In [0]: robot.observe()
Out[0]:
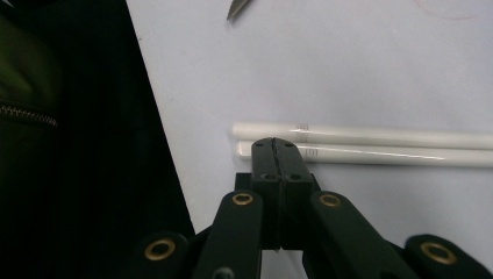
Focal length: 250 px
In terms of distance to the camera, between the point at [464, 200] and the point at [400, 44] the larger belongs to the point at [400, 44].
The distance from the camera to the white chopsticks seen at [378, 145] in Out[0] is 10.9 cm.
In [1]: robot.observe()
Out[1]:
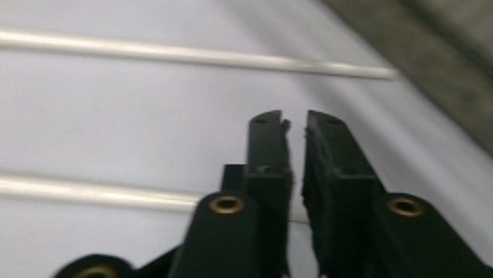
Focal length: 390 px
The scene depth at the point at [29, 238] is 12.3 cm.
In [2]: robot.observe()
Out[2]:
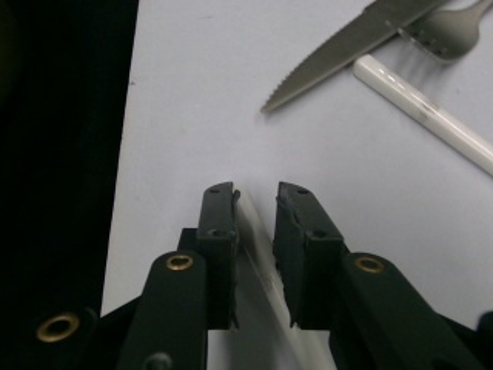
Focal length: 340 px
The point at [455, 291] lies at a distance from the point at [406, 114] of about 6.4 cm.
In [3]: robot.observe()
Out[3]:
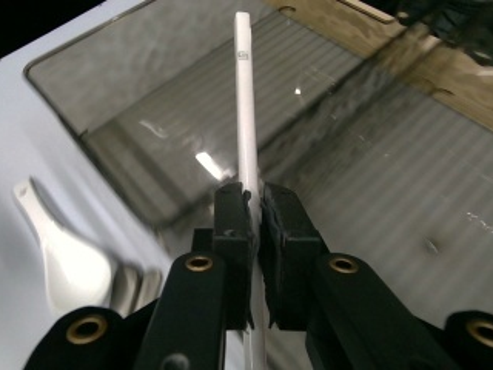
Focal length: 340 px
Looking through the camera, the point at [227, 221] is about 8.1 cm away.
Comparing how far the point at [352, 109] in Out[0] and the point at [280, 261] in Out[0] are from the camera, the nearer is the point at [280, 261] in Out[0].
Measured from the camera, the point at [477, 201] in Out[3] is 23.9 cm away.
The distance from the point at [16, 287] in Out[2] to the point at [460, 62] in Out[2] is 21.8 cm.
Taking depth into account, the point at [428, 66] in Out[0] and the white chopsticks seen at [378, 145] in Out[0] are 4.8 cm apart.
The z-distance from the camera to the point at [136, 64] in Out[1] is 14.3 cm.
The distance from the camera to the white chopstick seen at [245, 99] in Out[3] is 11.6 cm.
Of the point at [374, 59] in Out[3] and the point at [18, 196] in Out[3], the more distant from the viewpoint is the point at [18, 196] in Out[3].
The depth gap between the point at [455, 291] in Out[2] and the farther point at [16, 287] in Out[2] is 4.2 cm.
